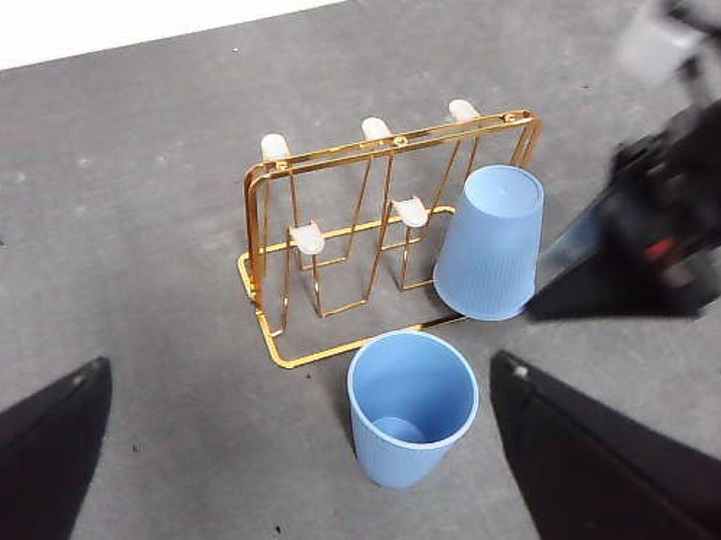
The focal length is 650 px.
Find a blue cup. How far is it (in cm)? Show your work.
Location: (413, 397)
Endpoints: (405, 329), (423, 476)
Size in pixels = √((423 - 405)² + (476 - 329)²) = 148 px
Actual size ≈ 10.0 cm
Depth = focal length × actual size / size in pixels = 650 × 10.0 / 148 = 43.9 cm
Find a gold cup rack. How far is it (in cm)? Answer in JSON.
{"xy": [301, 238], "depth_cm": 45.5}
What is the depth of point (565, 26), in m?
0.881
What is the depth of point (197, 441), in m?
0.508
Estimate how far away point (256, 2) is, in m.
0.862
